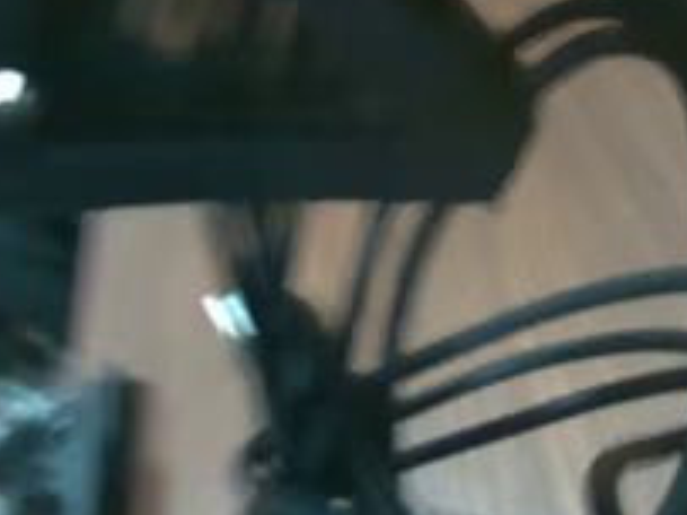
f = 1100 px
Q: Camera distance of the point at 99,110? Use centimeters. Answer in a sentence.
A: The camera sees the point at 99,110 at a depth of 13.6 centimeters.
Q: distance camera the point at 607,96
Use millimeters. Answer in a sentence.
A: Measured from the camera, the point at 607,96 is 438 millimeters away.
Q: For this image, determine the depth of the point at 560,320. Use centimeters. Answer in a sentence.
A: The distance between the lens and the point at 560,320 is 38.1 centimeters.
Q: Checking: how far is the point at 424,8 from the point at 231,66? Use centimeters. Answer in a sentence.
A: A string stretched from the point at 424,8 to the point at 231,66 would measure 2.4 centimeters.
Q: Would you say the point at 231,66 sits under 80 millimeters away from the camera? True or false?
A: False.
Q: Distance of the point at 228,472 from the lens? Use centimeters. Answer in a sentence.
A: The camera sees the point at 228,472 at a depth of 46.6 centimeters.
